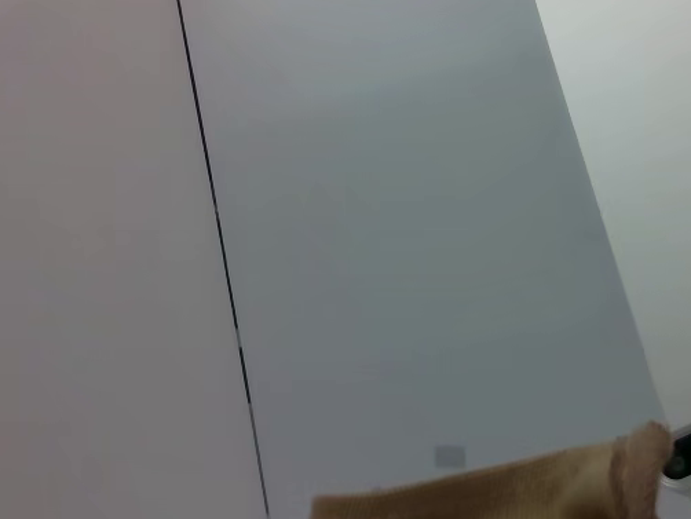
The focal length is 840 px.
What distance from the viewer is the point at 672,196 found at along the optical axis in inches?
84.19

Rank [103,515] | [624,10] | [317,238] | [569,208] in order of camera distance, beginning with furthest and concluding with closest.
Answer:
1. [624,10]
2. [317,238]
3. [569,208]
4. [103,515]

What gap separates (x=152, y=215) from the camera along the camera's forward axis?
82.3 centimetres

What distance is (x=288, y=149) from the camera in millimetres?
916

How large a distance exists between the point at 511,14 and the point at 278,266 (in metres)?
0.35

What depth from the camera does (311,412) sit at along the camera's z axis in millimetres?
841

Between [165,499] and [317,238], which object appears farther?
[317,238]

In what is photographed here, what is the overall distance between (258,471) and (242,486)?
0.110 feet

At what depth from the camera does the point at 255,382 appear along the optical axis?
0.87 metres

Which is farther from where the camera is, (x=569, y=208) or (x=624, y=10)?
(x=624, y=10)

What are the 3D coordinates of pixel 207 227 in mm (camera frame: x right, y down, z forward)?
(-149, -34, 907)

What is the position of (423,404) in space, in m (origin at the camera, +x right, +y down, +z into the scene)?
(0.073, 0.136, 0.792)

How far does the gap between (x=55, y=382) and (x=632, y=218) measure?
1833 millimetres

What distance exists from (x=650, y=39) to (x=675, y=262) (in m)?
0.65

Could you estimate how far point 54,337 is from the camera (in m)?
0.66

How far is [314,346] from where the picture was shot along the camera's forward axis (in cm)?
85.4

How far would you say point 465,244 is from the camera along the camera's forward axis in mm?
806

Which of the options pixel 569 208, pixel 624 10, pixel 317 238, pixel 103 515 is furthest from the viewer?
pixel 624 10

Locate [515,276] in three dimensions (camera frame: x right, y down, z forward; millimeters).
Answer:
(159, 15, 779)

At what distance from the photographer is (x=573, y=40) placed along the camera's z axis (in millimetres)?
2440

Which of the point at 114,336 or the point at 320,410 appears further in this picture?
the point at 320,410

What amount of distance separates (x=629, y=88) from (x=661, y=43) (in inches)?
5.84

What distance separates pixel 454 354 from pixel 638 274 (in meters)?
1.51
